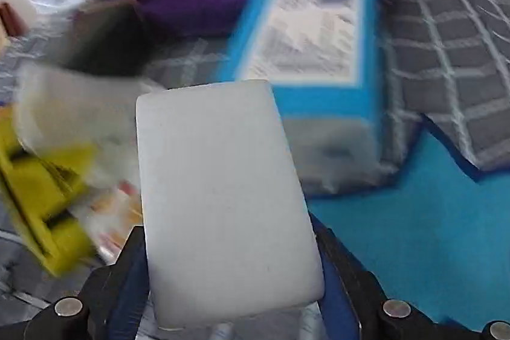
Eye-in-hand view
To pan the camera from the smooth white sponge block at 225,202 toward the tissue pack at 310,56, which way should it turn, right or left?
Right.
Coming at the smooth white sponge block at 225,202 from the side opposite the tissue pack at 310,56: is that the left or right in the camera image?
Left.
